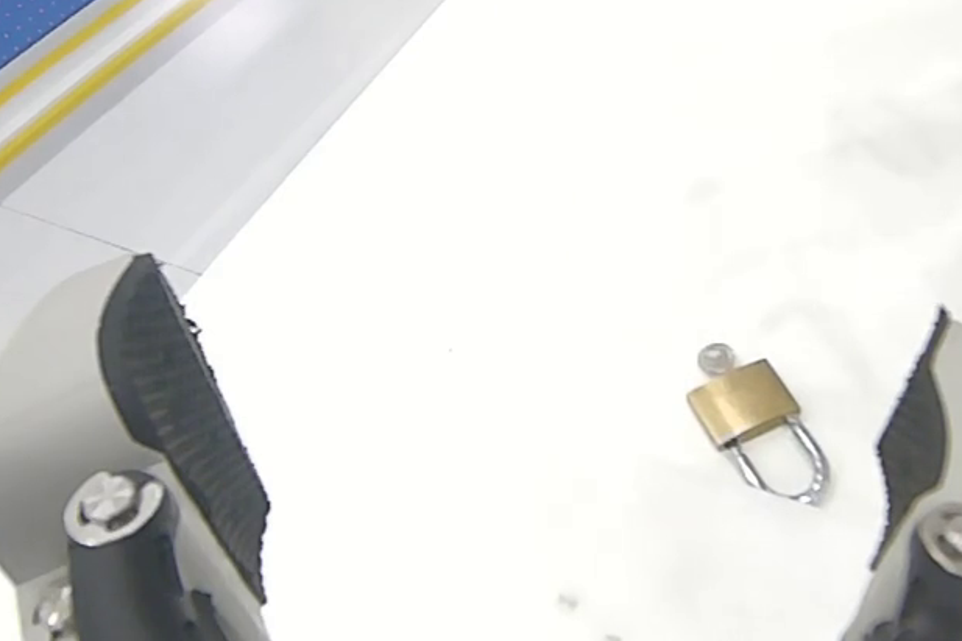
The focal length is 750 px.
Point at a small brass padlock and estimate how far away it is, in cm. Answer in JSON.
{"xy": [742, 401], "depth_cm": 36.1}
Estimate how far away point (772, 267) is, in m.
0.419
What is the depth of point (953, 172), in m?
0.439
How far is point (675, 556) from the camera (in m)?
0.325
